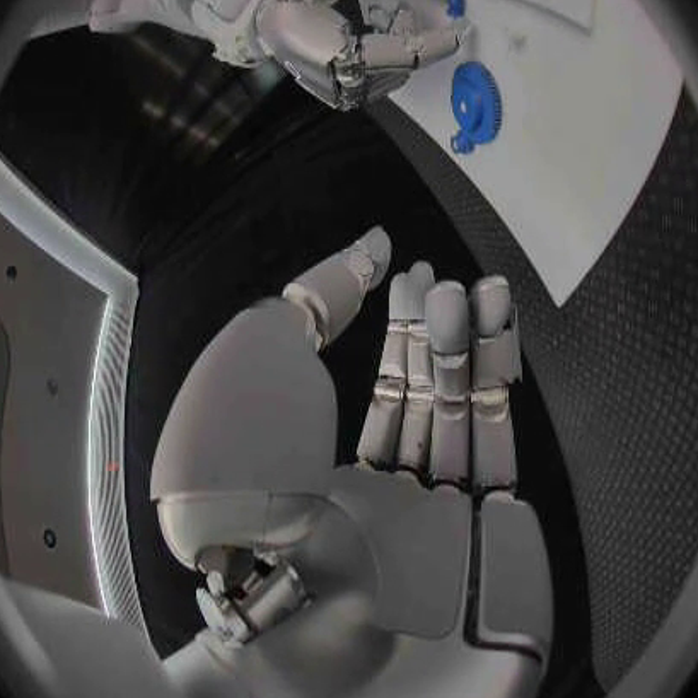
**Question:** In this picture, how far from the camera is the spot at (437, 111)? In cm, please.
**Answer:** 21 centimeters

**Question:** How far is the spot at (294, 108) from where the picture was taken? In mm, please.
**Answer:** 997 millimeters

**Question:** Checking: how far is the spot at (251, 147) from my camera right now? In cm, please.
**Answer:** 109 centimeters

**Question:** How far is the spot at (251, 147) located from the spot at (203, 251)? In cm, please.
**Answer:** 56 centimeters

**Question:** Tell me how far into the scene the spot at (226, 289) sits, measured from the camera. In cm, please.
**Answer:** 91 centimeters

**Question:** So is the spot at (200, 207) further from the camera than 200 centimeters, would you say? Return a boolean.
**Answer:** false

